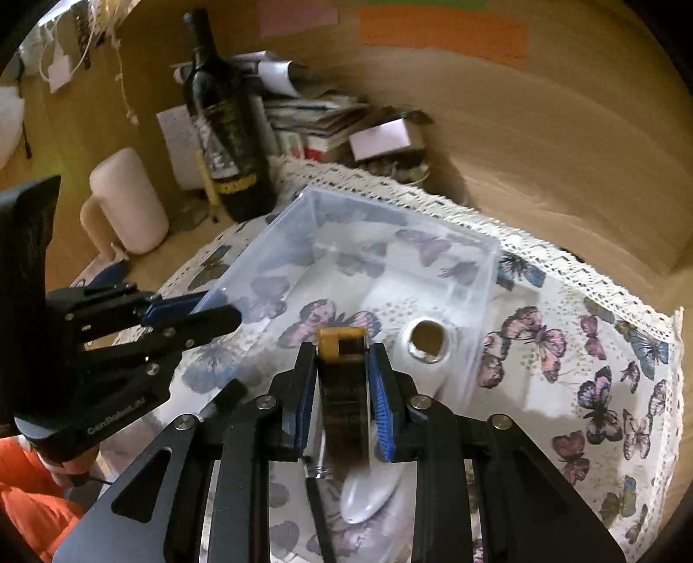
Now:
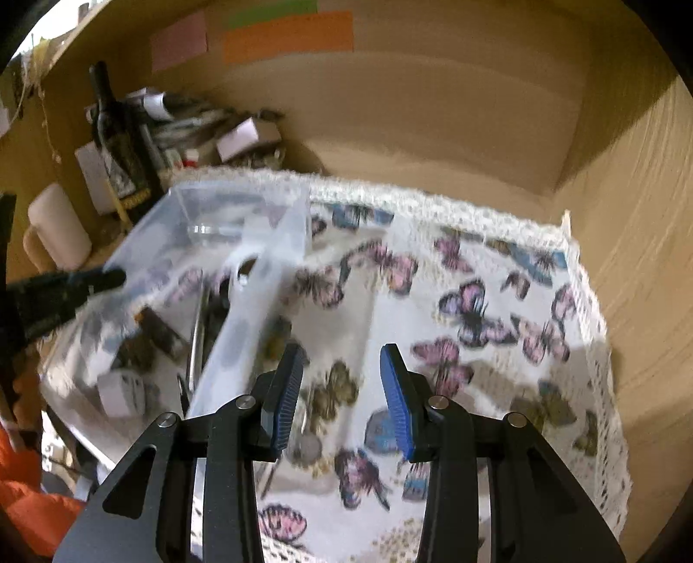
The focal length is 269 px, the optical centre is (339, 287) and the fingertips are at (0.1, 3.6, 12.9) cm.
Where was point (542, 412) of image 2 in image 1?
[620, 505]
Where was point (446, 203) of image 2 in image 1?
[592, 273]
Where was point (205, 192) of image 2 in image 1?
[343, 203]
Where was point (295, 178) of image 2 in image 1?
[450, 206]
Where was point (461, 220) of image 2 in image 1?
[600, 294]
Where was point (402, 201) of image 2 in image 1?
[554, 261]
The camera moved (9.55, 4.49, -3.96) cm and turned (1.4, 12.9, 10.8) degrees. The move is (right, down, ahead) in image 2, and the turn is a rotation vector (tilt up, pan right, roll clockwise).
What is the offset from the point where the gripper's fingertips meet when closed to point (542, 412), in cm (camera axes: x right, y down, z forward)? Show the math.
Same point in image 1: (620, 505)
Lens distortion: too large to triangulate
Depth ≈ 15.2 cm
Right of the camera ≈ 16.4 cm
Down from the camera ≈ 10.1 cm
Offset = (right, down, depth) - fingertips = (16.4, 10.1, 15.2) - (0.1, 3.6, 12.9) = (16.3, 6.5, 2.3) cm
Between the fingers? no
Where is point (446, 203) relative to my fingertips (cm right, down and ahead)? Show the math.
Same point in image 1: (592, 273)
Lens distortion: too large to triangulate
Depth ≈ 30.2 cm
Right of the camera ≈ 13.2 cm
Down from the camera ≈ -10.4 cm
Offset = (right, down, depth) - fingertips = (13.2, -10.4, 30.2) - (0.1, 3.6, 12.9) = (13.1, -14.0, 17.3) cm
Between the fingers? no
